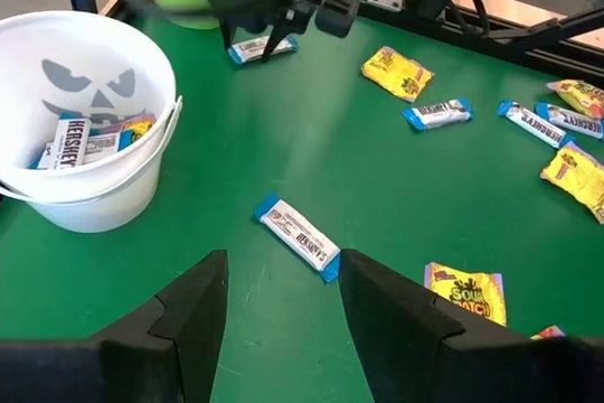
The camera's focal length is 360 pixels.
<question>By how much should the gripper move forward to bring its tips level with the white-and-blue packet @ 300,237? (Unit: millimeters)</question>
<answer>Around 200 mm</answer>
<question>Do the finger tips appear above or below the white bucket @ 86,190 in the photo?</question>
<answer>Below</answer>
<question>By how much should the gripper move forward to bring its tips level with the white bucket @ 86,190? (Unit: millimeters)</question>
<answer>Around 118 mm</answer>
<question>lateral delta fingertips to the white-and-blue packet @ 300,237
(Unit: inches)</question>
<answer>Right 1 in</answer>
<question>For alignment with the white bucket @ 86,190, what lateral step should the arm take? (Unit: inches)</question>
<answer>Left 5 in</answer>
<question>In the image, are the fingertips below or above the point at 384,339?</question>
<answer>Above</answer>
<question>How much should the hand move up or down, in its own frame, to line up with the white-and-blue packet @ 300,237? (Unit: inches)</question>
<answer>Down 3 in</answer>
